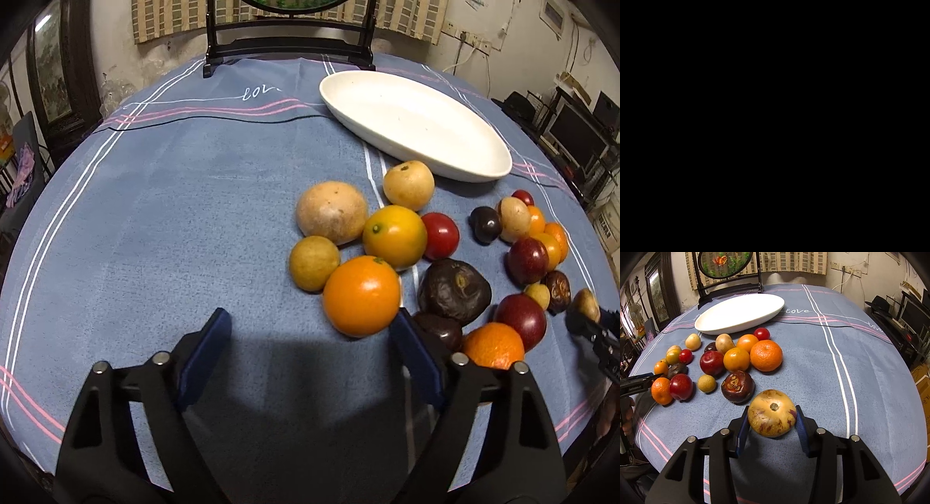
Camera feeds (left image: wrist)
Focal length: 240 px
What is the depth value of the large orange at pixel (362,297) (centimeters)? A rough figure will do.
10 centimeters
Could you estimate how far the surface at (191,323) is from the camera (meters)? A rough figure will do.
0.11 meters
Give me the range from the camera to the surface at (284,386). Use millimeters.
100 millimeters
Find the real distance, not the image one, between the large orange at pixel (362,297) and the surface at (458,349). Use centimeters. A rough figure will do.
6 centimeters
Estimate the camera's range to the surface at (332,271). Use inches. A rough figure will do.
5 inches
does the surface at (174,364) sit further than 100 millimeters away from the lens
No
